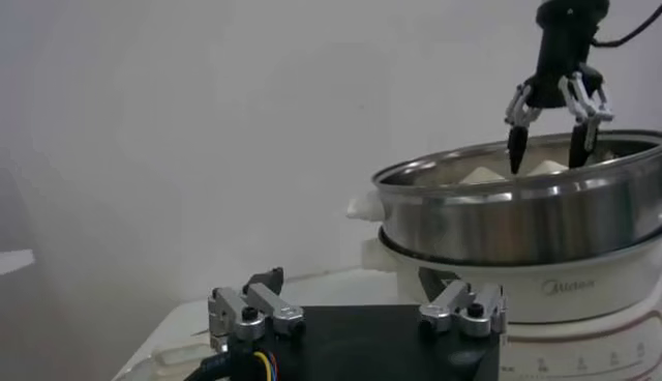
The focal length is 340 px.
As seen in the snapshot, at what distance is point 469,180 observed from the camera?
0.46 metres

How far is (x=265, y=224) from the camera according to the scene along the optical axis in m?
0.70

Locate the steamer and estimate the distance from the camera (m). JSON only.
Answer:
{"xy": [528, 212], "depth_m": 0.263}

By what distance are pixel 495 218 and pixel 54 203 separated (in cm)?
79.0

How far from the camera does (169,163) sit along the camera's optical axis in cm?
66.6

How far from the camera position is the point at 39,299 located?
2.317ft

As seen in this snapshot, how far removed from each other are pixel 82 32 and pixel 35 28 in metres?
0.08

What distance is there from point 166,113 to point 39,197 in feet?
1.00

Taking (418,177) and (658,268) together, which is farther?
(418,177)

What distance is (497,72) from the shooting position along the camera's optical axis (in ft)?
2.16

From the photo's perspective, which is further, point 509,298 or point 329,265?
point 329,265

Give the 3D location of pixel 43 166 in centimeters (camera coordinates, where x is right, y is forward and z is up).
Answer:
(-55.9, 65.7, 5.8)

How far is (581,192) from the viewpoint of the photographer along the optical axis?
252mm

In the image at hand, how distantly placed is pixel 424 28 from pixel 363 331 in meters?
0.63

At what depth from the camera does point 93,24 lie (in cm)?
61.4

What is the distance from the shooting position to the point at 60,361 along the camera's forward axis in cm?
73.5

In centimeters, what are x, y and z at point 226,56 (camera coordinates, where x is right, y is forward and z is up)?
(-19.6, 63.4, 26.0)
